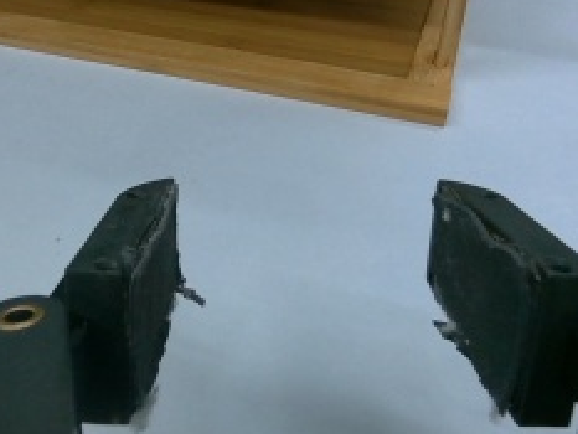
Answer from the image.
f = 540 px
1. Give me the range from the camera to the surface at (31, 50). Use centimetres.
It's about 28.4 cm away.
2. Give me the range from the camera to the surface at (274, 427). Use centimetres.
It's about 14.5 cm away.
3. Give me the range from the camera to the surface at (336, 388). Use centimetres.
It's about 15.4 cm away.
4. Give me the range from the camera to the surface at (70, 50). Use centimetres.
It's about 27.6 cm away.
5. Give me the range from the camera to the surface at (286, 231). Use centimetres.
It's about 19.5 cm away.
